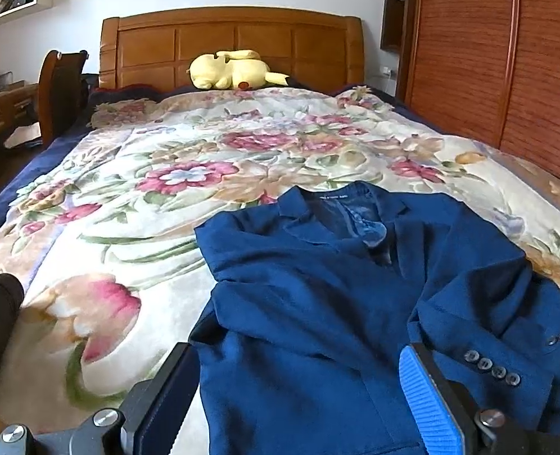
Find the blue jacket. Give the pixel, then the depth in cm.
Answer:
(335,334), 27.8 cm

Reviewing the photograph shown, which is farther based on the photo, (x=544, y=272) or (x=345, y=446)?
(x=544, y=272)

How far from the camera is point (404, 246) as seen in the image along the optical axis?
0.44 meters

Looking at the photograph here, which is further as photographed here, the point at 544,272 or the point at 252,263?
the point at 544,272

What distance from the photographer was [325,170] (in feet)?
2.37

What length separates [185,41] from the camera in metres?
1.54

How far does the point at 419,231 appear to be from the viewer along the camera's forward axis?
18.21 inches

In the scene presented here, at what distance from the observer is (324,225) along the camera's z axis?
500 millimetres

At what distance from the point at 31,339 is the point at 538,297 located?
23.02 inches

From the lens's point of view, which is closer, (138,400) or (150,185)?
(138,400)

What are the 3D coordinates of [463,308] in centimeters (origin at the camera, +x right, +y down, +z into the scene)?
(19.5, 8.3, 32.6)

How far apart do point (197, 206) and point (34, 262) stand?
0.27 m

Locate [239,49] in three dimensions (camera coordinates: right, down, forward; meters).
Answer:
(-0.215, -0.922, 1.620)

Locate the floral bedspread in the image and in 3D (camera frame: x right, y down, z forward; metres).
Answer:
(172, 177), at (-0.216, -0.103, 0.674)

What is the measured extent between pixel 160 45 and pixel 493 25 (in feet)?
4.90

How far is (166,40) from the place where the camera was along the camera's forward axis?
151.7 cm

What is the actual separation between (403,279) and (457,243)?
13.1cm

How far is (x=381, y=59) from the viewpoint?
1884 mm

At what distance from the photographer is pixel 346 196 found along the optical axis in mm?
585
